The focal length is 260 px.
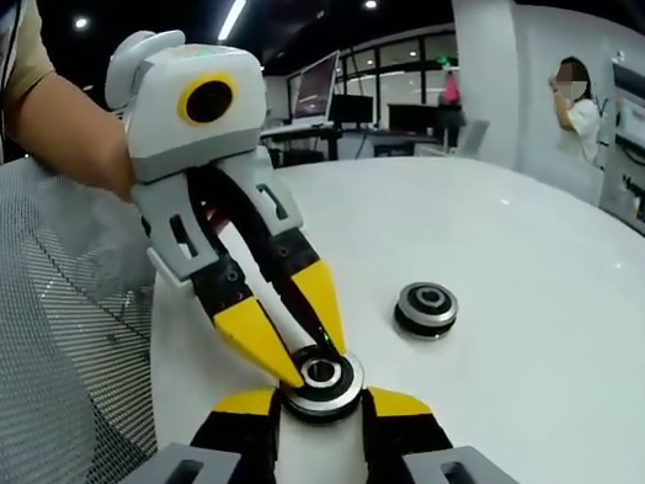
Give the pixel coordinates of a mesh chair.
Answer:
(25, 342)

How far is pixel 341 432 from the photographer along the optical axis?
0.324 feet

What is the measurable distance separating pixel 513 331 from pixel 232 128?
220 mm

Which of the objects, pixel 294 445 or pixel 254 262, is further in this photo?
pixel 254 262

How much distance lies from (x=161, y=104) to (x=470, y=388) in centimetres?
20.4

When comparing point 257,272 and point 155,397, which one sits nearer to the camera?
point 155,397

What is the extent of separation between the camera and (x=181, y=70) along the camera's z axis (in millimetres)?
75

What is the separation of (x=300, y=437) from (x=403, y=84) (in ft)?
12.051

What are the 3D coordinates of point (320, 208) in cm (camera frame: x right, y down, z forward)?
(-0.3, -4.7, 36.4)

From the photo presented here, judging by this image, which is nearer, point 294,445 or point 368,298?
point 294,445

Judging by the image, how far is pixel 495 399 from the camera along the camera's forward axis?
0.332 feet

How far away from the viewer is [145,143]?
0.084 meters

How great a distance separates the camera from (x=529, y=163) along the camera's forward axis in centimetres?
138.4

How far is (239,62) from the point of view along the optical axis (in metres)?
0.089

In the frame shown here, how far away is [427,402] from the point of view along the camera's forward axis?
0.109 meters

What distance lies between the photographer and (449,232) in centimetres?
29.4

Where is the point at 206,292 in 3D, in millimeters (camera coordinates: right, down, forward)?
(-51, 21, 103)

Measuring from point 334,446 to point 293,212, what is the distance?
0.396ft
